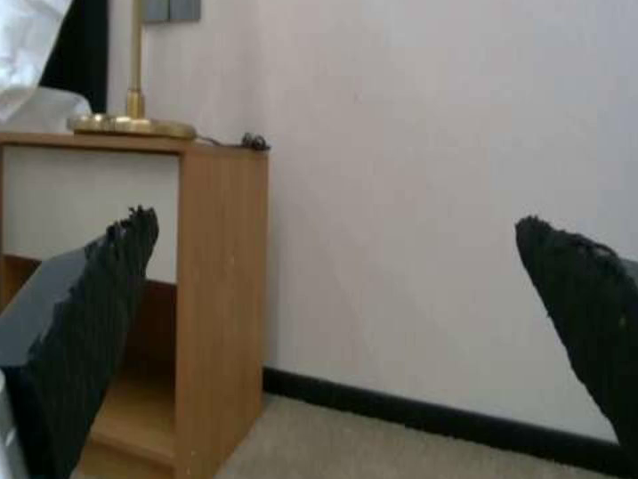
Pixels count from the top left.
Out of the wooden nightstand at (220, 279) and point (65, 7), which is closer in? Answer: the wooden nightstand at (220, 279)
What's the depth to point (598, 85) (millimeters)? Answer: 829 mm
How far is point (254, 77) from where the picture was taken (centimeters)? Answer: 102 cm
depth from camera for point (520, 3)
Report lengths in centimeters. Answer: 86 cm
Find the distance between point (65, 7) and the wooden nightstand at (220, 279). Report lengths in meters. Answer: 0.68 m
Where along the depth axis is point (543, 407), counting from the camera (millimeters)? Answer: 888 mm
